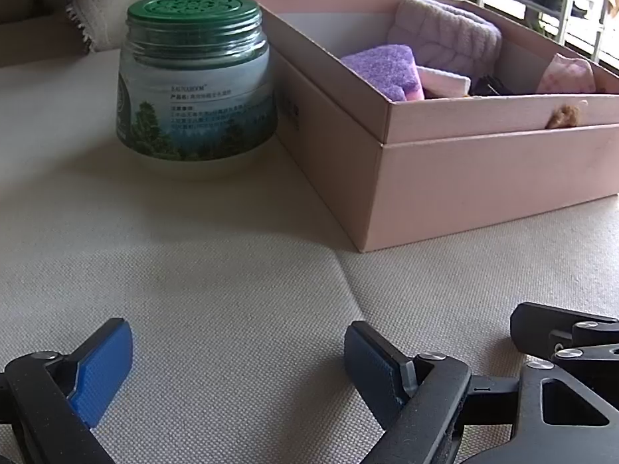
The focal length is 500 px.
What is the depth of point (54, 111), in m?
0.31
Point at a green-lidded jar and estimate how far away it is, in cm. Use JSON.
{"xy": [196, 106], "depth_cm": 21.9}
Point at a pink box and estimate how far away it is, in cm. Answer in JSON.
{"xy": [402, 172], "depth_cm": 18.4}
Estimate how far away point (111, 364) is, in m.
0.12
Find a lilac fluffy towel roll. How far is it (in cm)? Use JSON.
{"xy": [388, 68], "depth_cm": 26.3}
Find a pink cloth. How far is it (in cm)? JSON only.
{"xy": [568, 74], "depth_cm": 24.6}
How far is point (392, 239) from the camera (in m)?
0.20
